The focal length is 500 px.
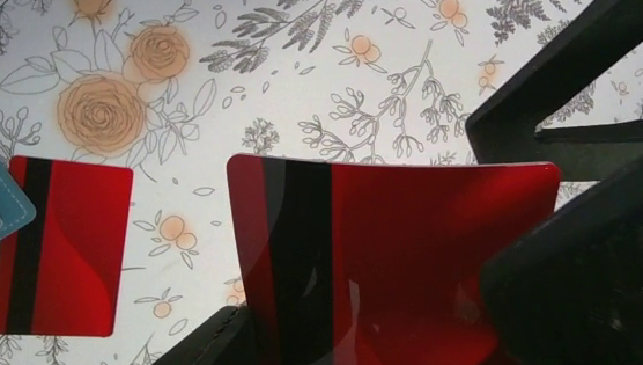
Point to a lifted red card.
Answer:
(398, 269)

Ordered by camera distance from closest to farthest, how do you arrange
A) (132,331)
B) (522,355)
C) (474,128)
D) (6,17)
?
(522,355)
(474,128)
(6,17)
(132,331)

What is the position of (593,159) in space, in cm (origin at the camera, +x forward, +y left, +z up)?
(10.3, -5.9, 0.5)

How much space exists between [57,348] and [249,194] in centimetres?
23.1

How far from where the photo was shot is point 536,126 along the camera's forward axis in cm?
10.2

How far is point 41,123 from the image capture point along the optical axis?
25.2 centimetres

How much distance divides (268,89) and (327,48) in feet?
0.128

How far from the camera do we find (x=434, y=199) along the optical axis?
0.079 metres

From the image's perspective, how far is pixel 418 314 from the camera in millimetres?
88

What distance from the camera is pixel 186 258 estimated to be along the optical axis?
0.271 m

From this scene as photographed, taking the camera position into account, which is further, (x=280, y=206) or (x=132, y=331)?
(x=132, y=331)

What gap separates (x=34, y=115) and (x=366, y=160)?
0.540ft

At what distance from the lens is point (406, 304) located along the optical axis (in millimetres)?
87

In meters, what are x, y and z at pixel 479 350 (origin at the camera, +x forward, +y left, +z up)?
(0.091, -0.029, -0.031)

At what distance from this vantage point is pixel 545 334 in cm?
6.8

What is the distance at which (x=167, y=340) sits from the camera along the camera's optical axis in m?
0.275

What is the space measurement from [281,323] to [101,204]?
0.650 feet

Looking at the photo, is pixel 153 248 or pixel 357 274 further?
pixel 153 248
